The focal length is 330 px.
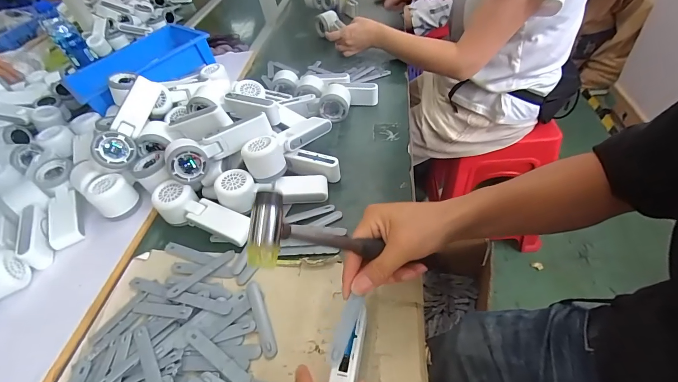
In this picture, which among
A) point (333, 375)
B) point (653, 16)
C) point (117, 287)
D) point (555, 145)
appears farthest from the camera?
point (653, 16)

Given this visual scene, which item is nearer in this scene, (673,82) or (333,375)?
(333,375)

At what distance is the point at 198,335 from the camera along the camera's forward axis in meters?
0.37

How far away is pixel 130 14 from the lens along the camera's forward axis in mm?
1191

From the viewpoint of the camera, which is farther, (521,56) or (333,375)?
(521,56)

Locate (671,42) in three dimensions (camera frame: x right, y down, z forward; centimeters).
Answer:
(127.2, -56.9, 124.6)

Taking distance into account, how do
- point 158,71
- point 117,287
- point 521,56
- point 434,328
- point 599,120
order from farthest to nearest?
point 599,120, point 434,328, point 158,71, point 521,56, point 117,287

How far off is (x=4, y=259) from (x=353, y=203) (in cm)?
47.2

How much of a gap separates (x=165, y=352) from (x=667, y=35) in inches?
72.95

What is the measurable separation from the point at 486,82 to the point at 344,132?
0.38 metres

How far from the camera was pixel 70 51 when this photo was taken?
35.65 inches

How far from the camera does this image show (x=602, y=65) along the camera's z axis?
58.12 inches

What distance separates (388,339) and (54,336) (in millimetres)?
463

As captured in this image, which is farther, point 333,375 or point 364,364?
point 364,364

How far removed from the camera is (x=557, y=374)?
416 millimetres

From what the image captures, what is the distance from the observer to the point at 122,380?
354 mm

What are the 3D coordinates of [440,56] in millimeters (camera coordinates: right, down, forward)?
(207, -275, 664)

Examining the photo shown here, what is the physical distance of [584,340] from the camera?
426 mm

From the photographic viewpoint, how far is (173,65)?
761 mm

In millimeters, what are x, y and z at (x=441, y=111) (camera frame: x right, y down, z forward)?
(267, -207, 850)

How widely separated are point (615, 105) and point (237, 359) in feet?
5.97

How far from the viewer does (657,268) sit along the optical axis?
1.00 metres

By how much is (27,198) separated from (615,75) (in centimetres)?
204.9
